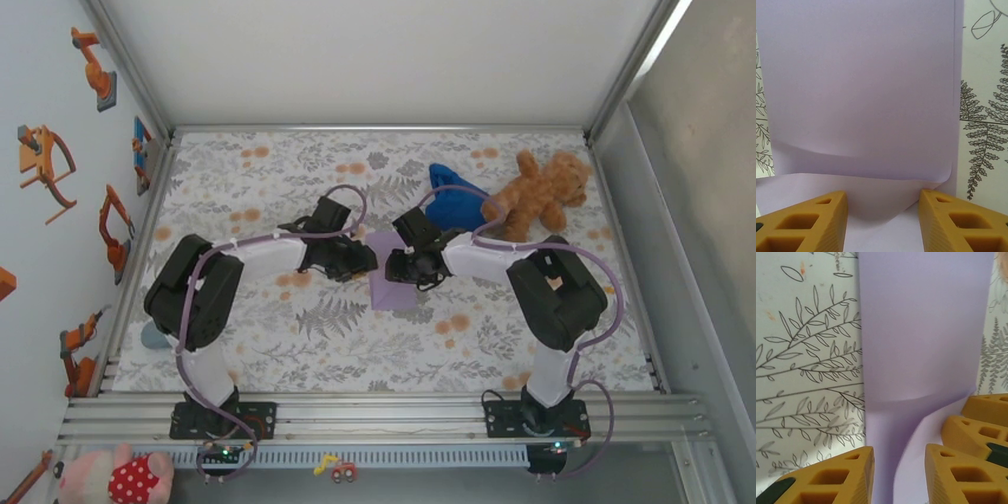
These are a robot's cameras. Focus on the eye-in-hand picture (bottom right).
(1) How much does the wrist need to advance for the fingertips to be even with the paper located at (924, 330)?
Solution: The paper located at (924, 330) is 4.7 cm ahead.
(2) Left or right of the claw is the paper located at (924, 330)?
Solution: The paper located at (924, 330)? right.
